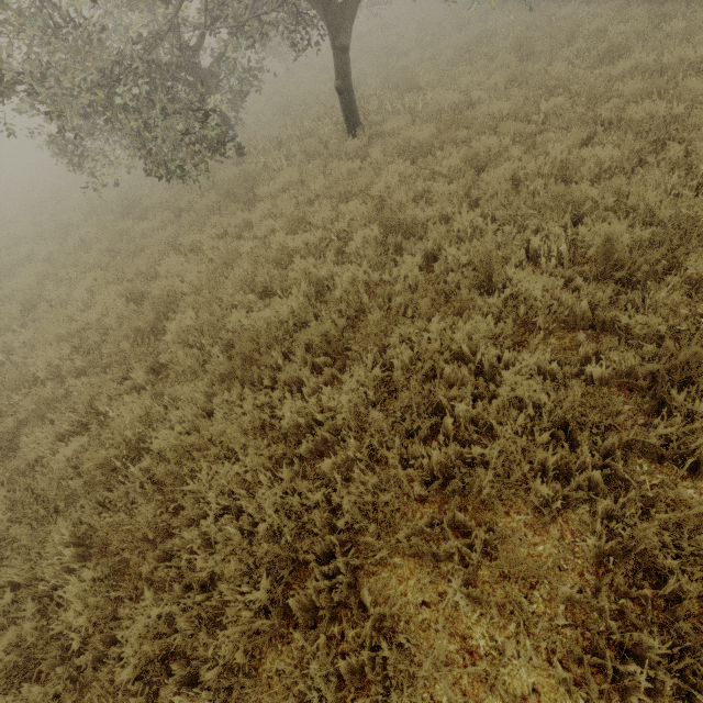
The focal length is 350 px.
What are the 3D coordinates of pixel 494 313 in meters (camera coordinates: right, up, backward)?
(1.58, 0.42, -3.87)

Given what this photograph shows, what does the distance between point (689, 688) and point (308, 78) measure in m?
22.4

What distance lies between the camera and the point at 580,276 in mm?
4070

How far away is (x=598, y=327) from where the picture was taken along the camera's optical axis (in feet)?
11.8

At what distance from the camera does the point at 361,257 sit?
18.0 feet

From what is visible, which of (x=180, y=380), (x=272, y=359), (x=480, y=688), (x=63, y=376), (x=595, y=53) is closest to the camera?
(x=480, y=688)

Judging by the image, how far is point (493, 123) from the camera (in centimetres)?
684

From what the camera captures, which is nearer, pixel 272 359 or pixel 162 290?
pixel 272 359

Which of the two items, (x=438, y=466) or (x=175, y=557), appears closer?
(x=438, y=466)

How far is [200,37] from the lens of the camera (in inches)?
322

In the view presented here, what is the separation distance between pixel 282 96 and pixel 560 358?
18.6 meters

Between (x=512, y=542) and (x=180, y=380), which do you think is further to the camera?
(x=180, y=380)

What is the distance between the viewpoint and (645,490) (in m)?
2.61

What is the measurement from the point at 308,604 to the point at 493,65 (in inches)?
475

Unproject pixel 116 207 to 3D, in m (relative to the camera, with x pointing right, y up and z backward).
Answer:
(-7.51, 4.63, -11.26)

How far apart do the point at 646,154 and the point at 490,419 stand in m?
5.21

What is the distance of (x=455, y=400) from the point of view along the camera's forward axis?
3.41m

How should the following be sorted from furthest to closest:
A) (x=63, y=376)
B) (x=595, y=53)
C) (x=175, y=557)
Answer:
(x=595, y=53)
(x=63, y=376)
(x=175, y=557)

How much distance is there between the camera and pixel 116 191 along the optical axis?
13.5 meters

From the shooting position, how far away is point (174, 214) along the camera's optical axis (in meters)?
9.57

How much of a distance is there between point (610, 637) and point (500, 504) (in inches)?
37.0

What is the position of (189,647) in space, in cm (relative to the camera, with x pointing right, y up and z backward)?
(-107, -196, -233)

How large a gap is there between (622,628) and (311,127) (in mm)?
13247
